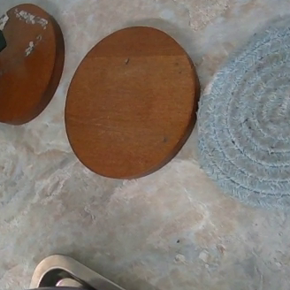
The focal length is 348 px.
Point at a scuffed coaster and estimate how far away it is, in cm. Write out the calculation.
Position in the image: (24, 65)
Endpoints: (2, 122), (43, 10)
Size in the image = √((43 − 2)² + (122 − 10)²) = 119 px
True size ≈ 10.6 cm
Distance = focal length × true size ÷ size in the image = 348 × 10.6 ÷ 119 = 31.0 cm
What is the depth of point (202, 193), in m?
0.223
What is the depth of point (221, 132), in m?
0.211
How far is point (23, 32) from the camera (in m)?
0.312
